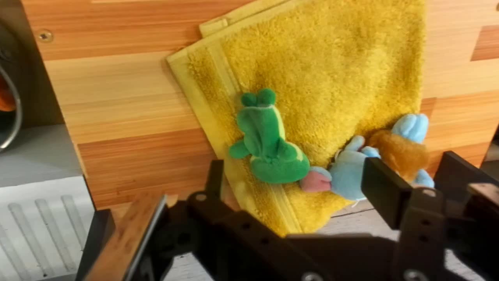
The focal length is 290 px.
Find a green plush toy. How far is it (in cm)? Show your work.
Location: (279, 161)
Edges: (244, 107), (282, 183)
Apparent size = √((282 − 244)² + (183 − 107)²) = 85 px
Real size ≈ 6.1 cm
Depth = focal length × real size ÷ apparent size = 290 × 6.1 ÷ 85 = 20.8 cm
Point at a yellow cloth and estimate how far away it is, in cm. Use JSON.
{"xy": [330, 51], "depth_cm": 20.4}
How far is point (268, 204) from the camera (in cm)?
24.4
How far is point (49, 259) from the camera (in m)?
0.24
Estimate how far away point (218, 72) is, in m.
0.20
